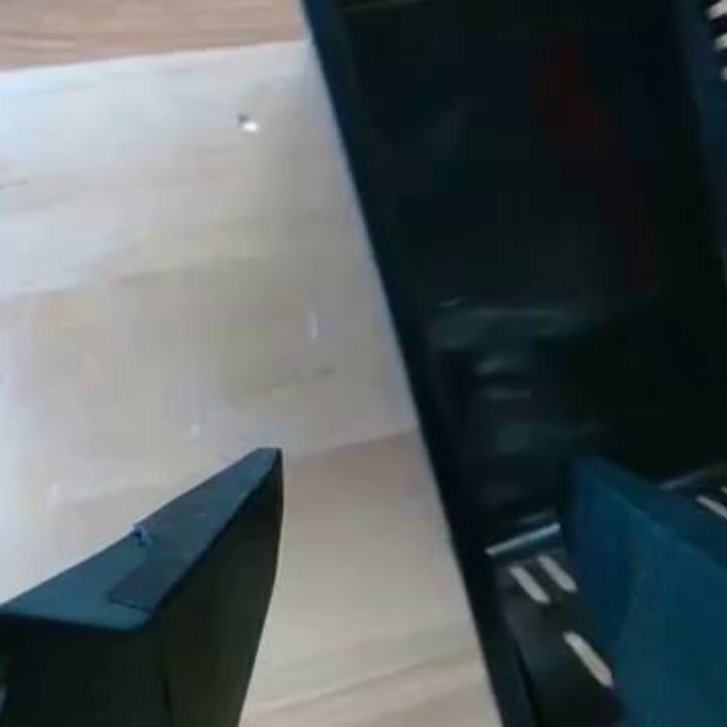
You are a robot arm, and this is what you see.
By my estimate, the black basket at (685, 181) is 16.0 centimeters from the camera.
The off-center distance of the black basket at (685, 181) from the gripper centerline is 6.6 centimeters right.
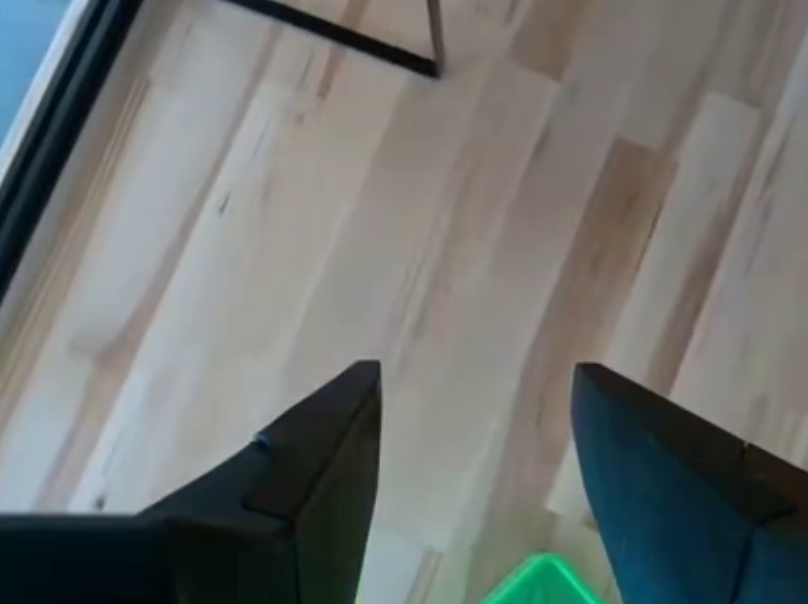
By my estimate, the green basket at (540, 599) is 37.4 centimeters from the camera.
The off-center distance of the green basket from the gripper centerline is 5.4 centimeters right.
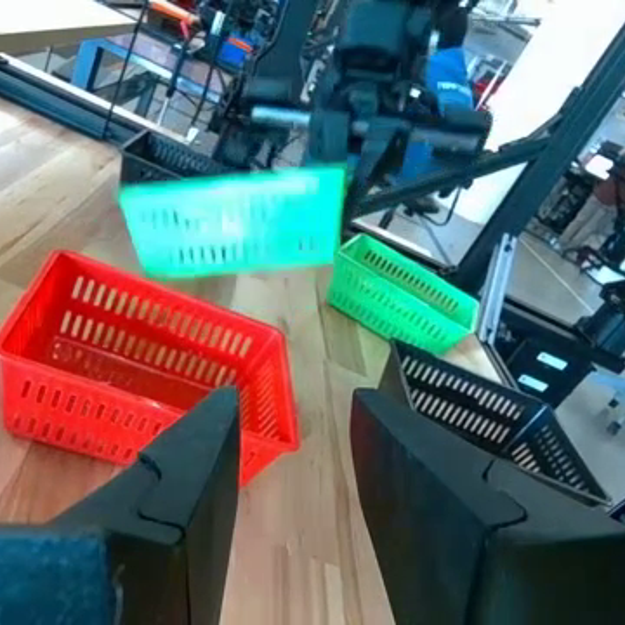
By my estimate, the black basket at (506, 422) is 48.0 centimeters from the camera.
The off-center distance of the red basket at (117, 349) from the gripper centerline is 10.1 centimeters left.
